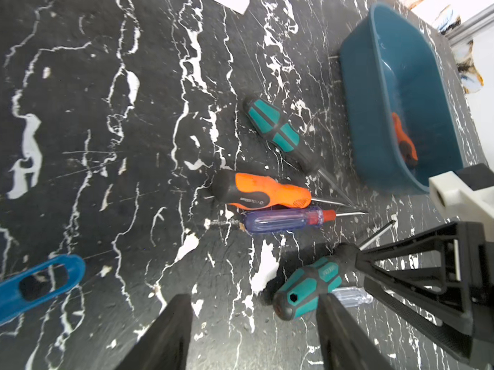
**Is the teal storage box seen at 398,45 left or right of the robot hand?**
Right, as far as I can tell.

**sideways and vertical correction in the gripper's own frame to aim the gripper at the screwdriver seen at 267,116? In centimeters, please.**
Shift 1.0 cm right and 3.0 cm up.

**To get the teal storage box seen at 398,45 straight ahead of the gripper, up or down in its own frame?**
Shift up.

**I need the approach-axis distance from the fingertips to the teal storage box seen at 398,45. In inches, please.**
Close to 14.6 in.

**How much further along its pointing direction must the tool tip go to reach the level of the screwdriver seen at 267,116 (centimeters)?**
About 16.0 cm, forward only.

